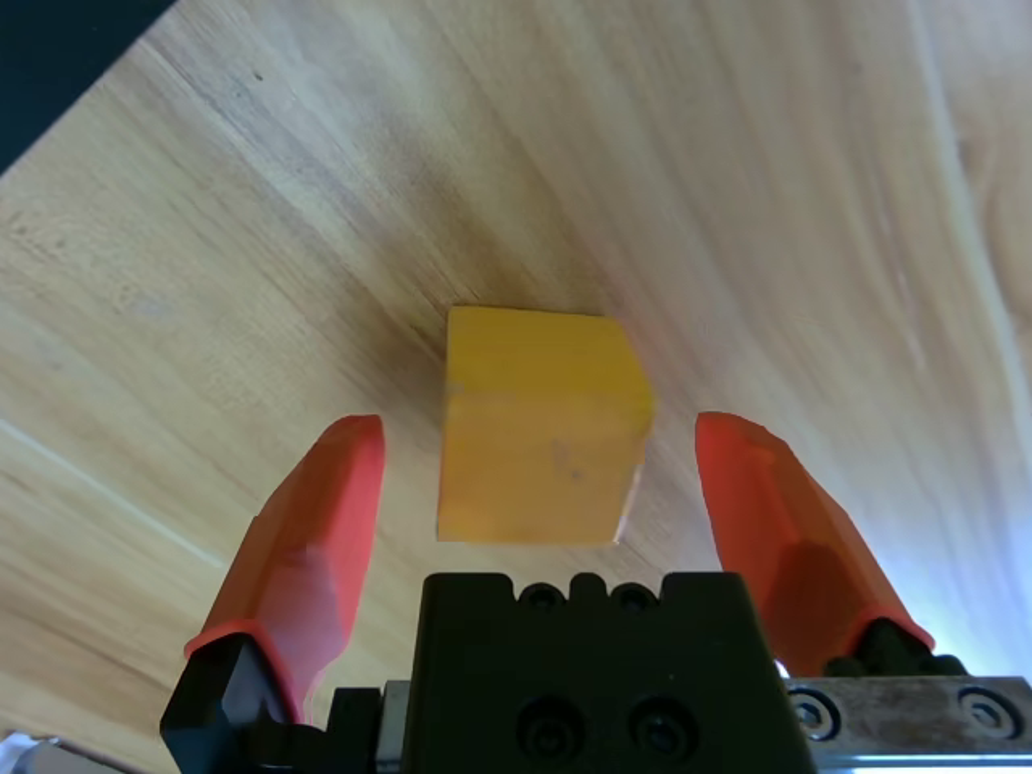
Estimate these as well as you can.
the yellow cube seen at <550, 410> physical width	4cm
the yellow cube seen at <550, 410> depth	12cm
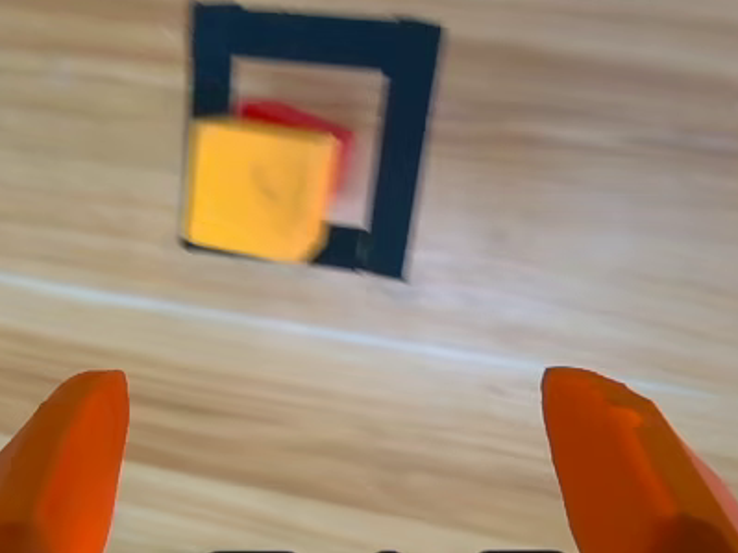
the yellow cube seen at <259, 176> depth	23cm
